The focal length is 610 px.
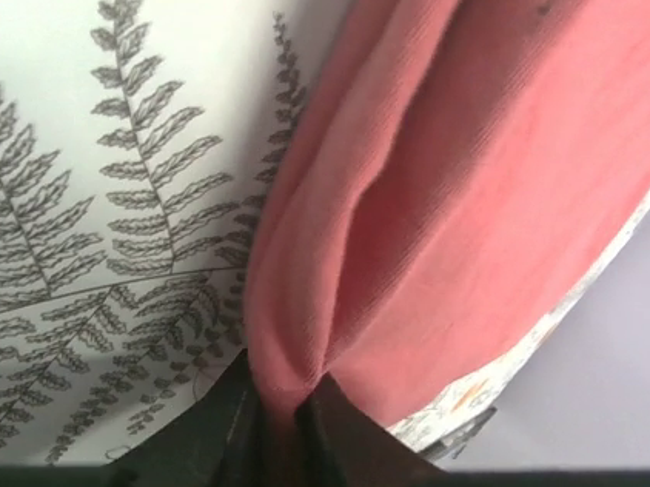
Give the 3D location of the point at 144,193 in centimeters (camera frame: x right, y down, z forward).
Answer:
(-2.9, -0.8, 9.5)

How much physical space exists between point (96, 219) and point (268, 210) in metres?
0.036

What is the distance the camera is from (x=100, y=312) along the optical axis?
10.4 centimetres

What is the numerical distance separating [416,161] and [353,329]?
0.036 meters

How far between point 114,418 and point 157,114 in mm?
74

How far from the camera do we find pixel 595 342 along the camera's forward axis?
72.7cm

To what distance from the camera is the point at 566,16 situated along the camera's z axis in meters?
0.110

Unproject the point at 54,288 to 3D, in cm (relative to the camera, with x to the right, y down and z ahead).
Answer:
(-4.3, 0.7, 9.3)

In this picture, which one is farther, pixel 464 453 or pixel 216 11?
pixel 464 453

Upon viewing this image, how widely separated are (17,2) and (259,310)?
68mm

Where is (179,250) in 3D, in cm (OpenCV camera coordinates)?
(-2.7, 0.1, 11.1)

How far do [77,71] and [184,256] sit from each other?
45 millimetres

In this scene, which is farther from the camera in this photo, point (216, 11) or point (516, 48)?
point (516, 48)

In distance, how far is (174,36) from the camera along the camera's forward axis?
3.25 inches

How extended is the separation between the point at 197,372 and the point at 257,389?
3.3 cm

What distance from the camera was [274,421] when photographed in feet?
0.385

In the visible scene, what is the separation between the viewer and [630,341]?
0.711 m

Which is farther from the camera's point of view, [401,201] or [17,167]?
[401,201]

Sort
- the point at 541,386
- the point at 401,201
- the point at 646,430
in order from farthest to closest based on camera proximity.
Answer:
the point at 541,386
the point at 646,430
the point at 401,201

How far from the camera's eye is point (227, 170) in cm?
10.7

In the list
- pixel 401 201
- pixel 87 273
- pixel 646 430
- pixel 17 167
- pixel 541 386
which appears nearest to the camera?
pixel 17 167

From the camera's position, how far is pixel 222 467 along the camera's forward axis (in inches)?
2.98

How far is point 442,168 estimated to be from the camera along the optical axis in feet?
0.386
